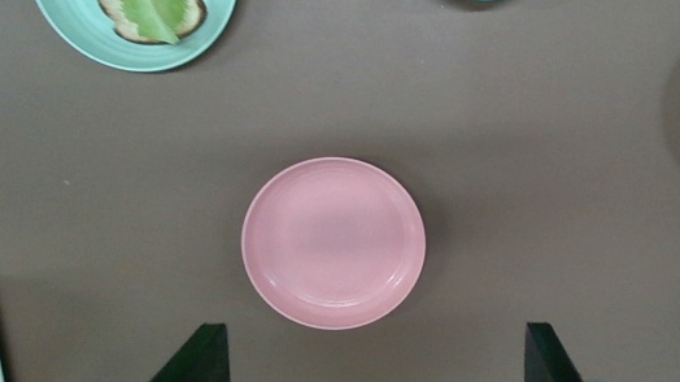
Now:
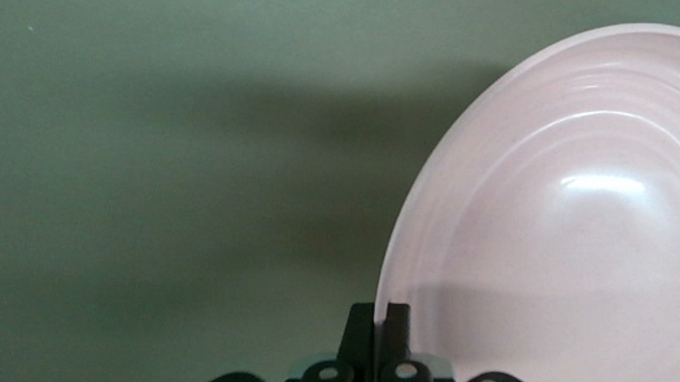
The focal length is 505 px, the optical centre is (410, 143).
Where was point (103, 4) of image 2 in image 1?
[455, 41]
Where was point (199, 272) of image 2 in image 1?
[517, 189]
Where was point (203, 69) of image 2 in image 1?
[509, 67]
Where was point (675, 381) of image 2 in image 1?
out of view
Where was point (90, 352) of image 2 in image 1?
[461, 246]
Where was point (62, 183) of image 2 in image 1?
[441, 145]
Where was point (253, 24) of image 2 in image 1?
[533, 36]
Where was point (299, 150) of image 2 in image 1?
[566, 105]
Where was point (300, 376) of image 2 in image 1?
on the gripper
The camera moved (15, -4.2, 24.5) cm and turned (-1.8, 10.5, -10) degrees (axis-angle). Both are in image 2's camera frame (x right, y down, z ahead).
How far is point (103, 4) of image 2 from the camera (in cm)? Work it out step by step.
Match in image 1: (455, 41)
Lens distortion: small
With the camera's turn undone = (455, 41) rotated by (1.8, -10.5, 10) degrees = (381, 26)
Shift in x = 381 - 103 = 278 px
Pixels from centre = 381 - 410 = -29 px
Depth = (focal length * move right - pixels from centre * move ahead) / shift = (505 * 15 - (-29) * 24.5) / 278 = (7575 - (-710.5)) / 278 = 8285.5 / 278 = 29.8 cm
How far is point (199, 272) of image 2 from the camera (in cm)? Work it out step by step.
Match in image 1: (517, 189)
Lens distortion: small
With the camera's turn undone = (517, 189) rotated by (1.8, -10.5, 10) degrees = (415, 182)
Shift in x = 415 - 199 = 216 px
Pixels from centre = 415 - 410 = 5 px
Depth = (focal length * move right - pixels from centre * move ahead) / shift = (505 * 15 - 5 * 24.5) / 216 = (7575 - 122.5) / 216 = 7452.5 / 216 = 34.5 cm
